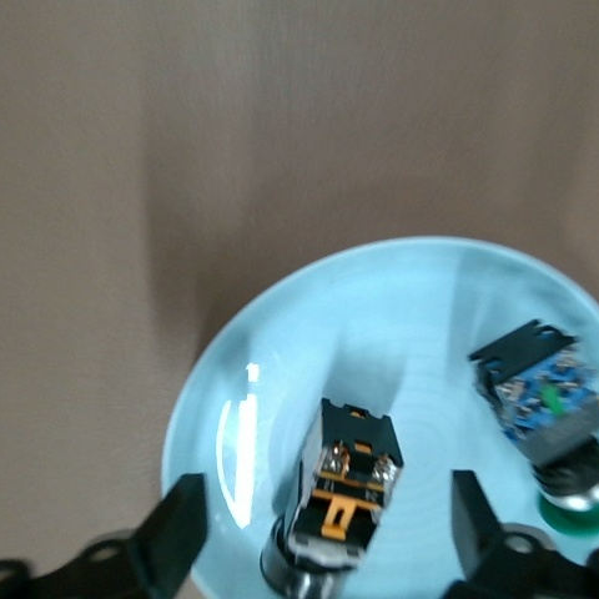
Q: In the photo, does the pale blue plate at (270, 362) appear to the left of the hand? (Y/N)
A: Y
Q: How far vertically does the pale blue plate at (270, 362) sit from the gripper's forward line, in the gripper's own frame? Answer in a sentence.
A: In the gripper frame, the pale blue plate at (270, 362)'s up/down displacement from the approach line is 1.5 inches up.
Q: If the hand keeps moving straight where it points, how far until the fingertips are level with the pale blue plate at (270, 362)? Answer in a sentence.
A: The forward distance from the fingertips along the tool axis to the pale blue plate at (270, 362) is 0.8 inches.
